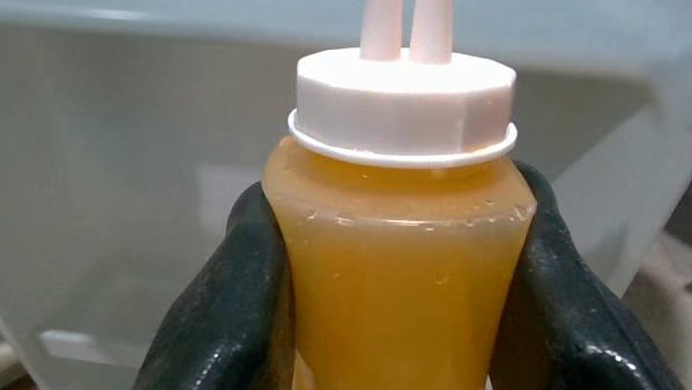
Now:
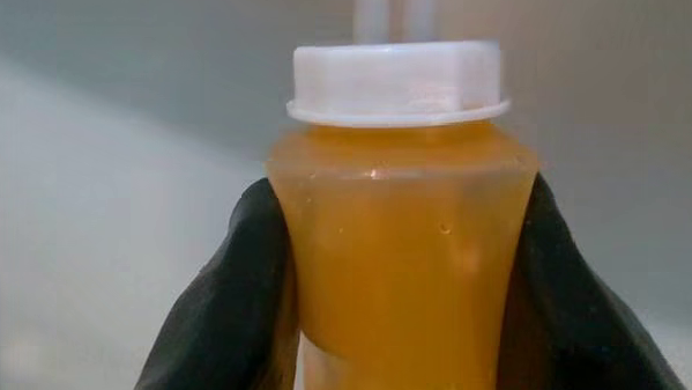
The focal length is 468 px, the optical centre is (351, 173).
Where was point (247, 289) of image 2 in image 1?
on the gripper
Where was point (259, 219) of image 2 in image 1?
on the gripper
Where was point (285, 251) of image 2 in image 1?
on the gripper
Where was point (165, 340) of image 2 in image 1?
on the gripper
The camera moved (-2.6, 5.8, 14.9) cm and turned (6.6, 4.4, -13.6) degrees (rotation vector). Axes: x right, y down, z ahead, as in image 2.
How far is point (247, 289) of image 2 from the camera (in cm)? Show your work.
Match in image 1: it moves with the camera, so can't triangulate
Estimated depth ≈ 6.0 cm
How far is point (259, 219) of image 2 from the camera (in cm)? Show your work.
Match in image 1: it moves with the camera, so can't triangulate
Estimated depth ≈ 7.0 cm
